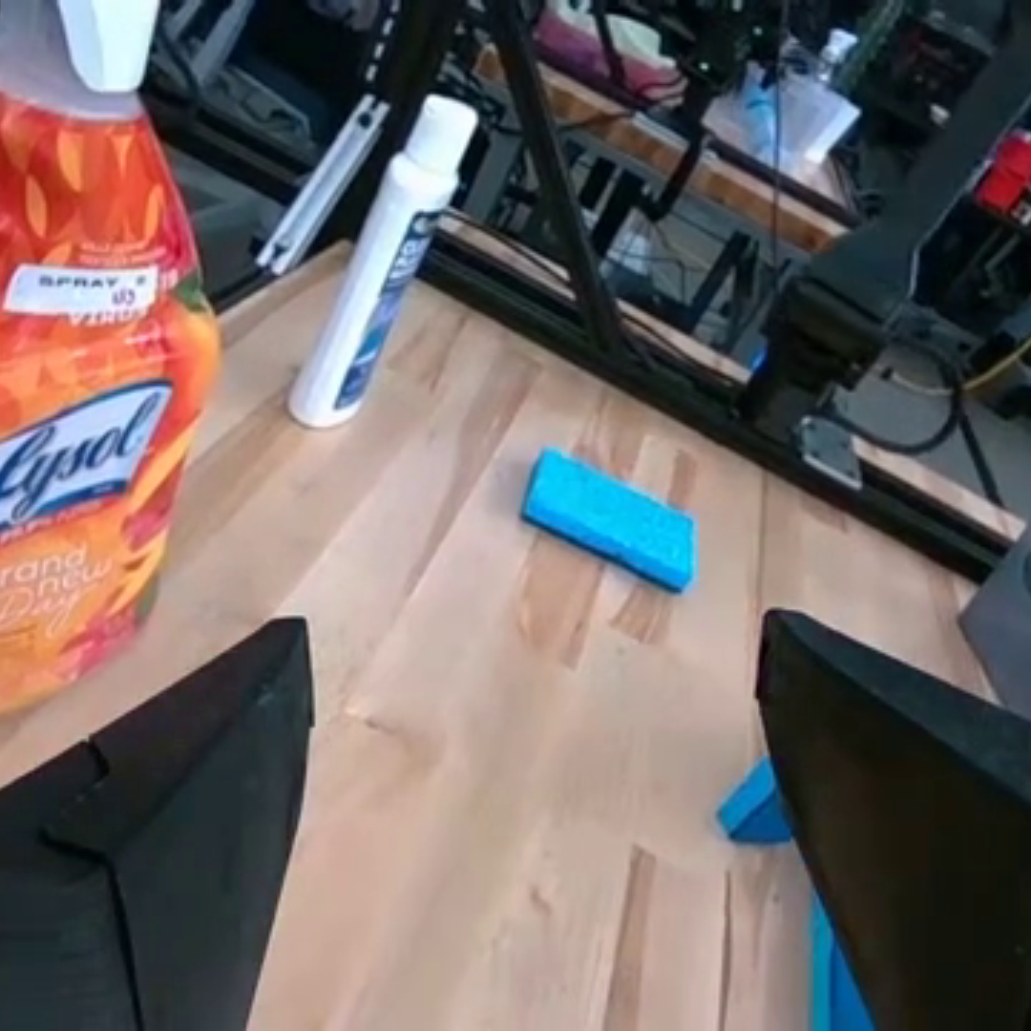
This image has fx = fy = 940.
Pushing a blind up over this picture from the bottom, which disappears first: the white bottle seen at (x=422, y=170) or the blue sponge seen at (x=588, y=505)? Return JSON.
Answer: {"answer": "the blue sponge"}
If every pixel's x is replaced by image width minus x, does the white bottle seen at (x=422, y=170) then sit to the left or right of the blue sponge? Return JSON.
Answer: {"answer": "right"}
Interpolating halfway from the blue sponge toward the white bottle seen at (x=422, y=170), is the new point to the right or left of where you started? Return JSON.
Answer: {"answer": "left"}
